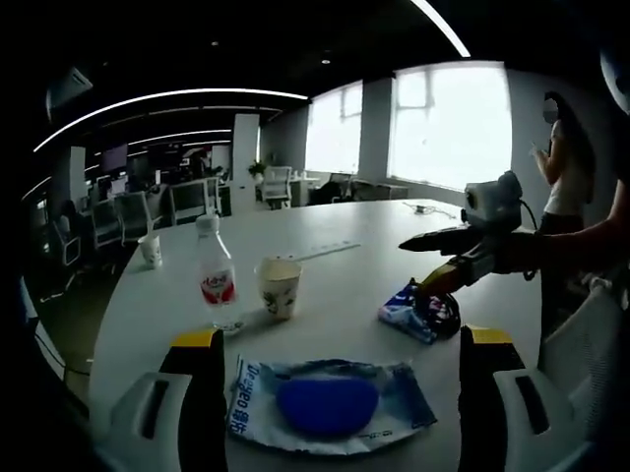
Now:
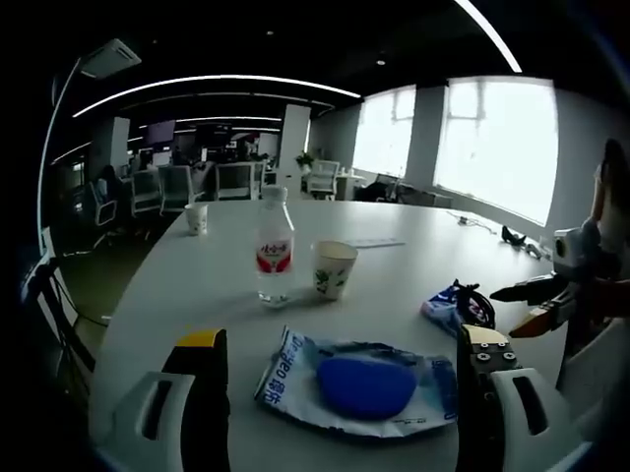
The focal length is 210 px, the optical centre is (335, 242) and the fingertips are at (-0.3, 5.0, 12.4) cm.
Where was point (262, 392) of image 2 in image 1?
[228, 423]
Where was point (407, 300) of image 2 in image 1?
[363, 306]
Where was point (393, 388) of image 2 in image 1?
[355, 404]
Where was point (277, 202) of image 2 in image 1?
[210, 232]
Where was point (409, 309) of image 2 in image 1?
[366, 316]
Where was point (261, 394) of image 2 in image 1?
[228, 425]
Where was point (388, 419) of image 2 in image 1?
[352, 435]
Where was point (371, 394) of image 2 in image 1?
[332, 413]
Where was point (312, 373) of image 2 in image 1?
[272, 399]
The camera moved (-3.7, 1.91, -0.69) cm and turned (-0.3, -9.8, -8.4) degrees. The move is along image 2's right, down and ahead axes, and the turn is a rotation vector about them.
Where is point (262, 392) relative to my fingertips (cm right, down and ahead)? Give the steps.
Same point in image 1: (228, 423)
Lens distortion: too large to triangulate
Estimated depth ≈ 15.2 cm
Right of the camera ≈ -6.9 cm
Down from the camera ≈ 14.2 cm
From the fingertips = (right, down, depth) - fingertips = (-6.9, 14.2, 15.2) - (-0.3, 5.0, 12.4) = (-6.6, 9.2, 2.8) cm
Is that point where the fingertips would close? no
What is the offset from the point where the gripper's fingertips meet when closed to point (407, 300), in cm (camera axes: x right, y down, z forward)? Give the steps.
Same point in image 1: (363, 306)
Lens distortion: too large to triangulate
Estimated depth ≈ 35.3 cm
Right of the camera ≈ 13.0 cm
Down from the camera ≈ 10.4 cm
From the fingertips = (right, down, depth) - fingertips = (13.0, 10.4, 35.3) - (-0.3, 5.0, 12.4) = (13.3, 5.4, 22.9) cm
Is that point where the fingertips would close? no
